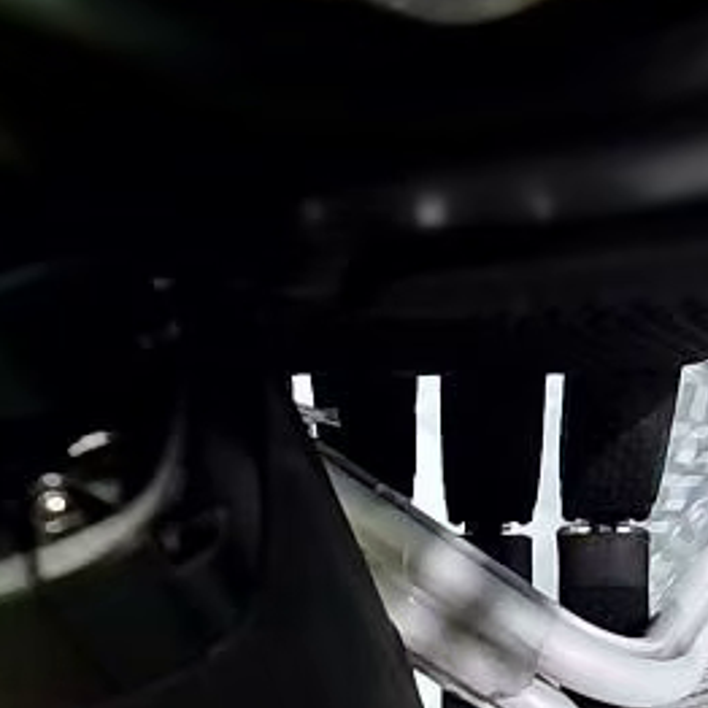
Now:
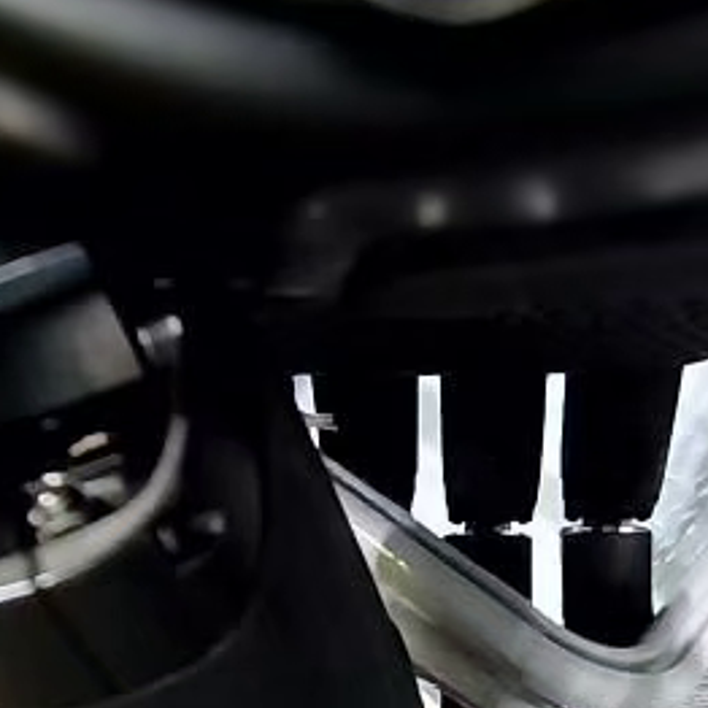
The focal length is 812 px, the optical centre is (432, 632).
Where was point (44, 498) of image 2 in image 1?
on the gripper
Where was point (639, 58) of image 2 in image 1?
on the gripper
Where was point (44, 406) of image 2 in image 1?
on the gripper
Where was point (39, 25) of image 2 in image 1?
on the gripper
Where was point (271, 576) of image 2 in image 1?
on the gripper
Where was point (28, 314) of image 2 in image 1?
on the gripper
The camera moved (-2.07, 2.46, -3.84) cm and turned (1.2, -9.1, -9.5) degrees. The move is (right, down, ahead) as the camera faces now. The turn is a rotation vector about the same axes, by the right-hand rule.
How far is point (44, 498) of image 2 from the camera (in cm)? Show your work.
Same point in image 1: it moves with the camera, so can't triangulate
Depth ≈ 4.6 cm
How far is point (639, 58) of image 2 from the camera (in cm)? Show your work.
Same point in image 1: it moves with the camera, so can't triangulate
Depth ≈ 4.0 cm
